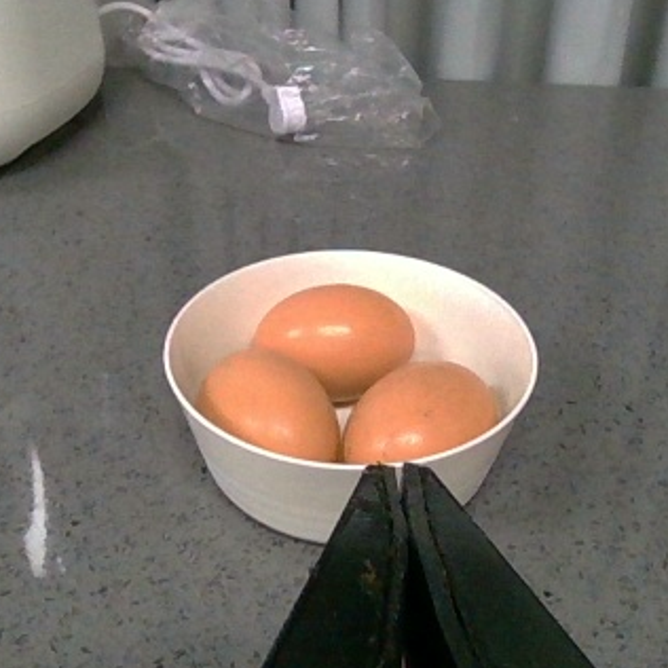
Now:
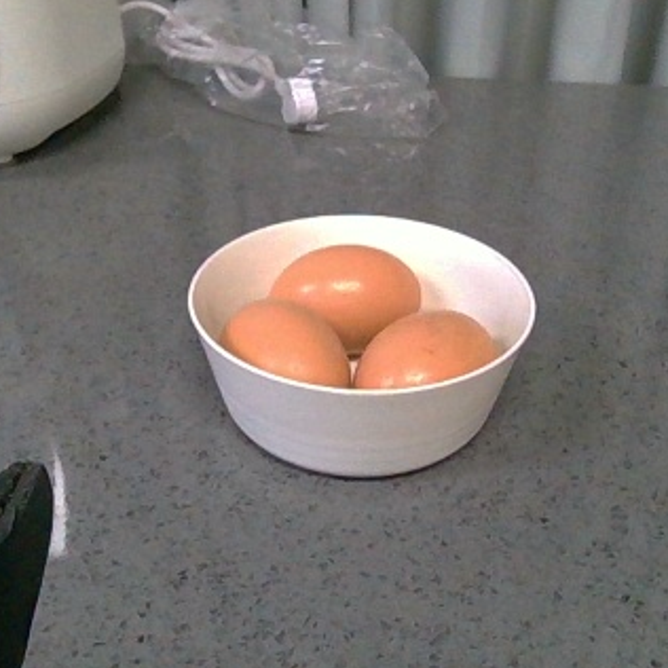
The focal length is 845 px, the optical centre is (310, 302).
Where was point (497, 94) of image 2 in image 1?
[493, 98]
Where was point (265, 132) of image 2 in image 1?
[251, 141]
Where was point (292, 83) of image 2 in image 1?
[280, 91]
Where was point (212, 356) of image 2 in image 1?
[190, 419]
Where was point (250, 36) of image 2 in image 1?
[236, 41]
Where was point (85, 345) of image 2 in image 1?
[58, 390]
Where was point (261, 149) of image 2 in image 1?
[247, 161]
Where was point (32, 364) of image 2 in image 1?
[1, 412]
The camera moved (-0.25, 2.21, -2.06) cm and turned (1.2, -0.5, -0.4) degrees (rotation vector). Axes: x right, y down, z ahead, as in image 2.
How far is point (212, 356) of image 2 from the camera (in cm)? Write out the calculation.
Match in image 1: (190, 419)
Lens distortion: small
Without the rotation = (190, 419) rotated by (-1.2, 0.5, 0.4) degrees = (196, 436)
Shift in y = 436 − 356 = 80 px
Pixels from centre = 436 − 302 = 134 px
Depth = (focal length × move down − pixels from centre × move ahead) ÷ shift = (845 × 2.21 − 134 × (-2.06)) ÷ 80 = (1867.45 − (-276.04)) ÷ 80 = 2143.49 ÷ 80 = 26.8 cm
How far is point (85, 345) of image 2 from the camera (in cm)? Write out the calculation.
Match in image 1: (58, 390)
Lens distortion: small
Without the rotation = (58, 390) rotated by (-1.2, 0.5, 0.4) degrees = (65, 406)
Shift in y = 406 − 345 = 61 px
Pixels from centre = 406 − 302 = 104 px
Depth = (focal length × move down − pixels from centre × move ahead) ÷ shift = (845 × 2.21 − 104 × (-2.06)) ÷ 61 = (1867.45 − (-214.24)) ÷ 61 = 2081.69 ÷ 61 = 34.1 cm
